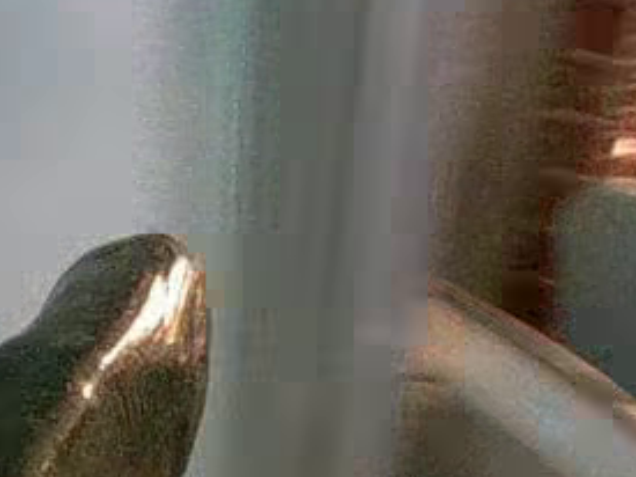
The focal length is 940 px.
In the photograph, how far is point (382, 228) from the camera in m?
0.192

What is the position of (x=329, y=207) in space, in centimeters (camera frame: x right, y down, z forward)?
(0.3, -0.6, 19.2)

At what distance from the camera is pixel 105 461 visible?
74 mm

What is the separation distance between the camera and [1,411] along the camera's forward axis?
7.1 cm

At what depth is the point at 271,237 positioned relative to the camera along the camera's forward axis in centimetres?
19.8

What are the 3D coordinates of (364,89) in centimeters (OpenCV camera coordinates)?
(0.9, -2.8, 18.0)

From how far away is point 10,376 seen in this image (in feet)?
0.247

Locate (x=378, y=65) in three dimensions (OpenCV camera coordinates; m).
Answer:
(0.012, -0.032, 0.178)

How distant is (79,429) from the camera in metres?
0.070

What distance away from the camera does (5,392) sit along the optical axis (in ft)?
0.240

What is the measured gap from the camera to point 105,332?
80 mm

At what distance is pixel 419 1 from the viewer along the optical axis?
172 mm
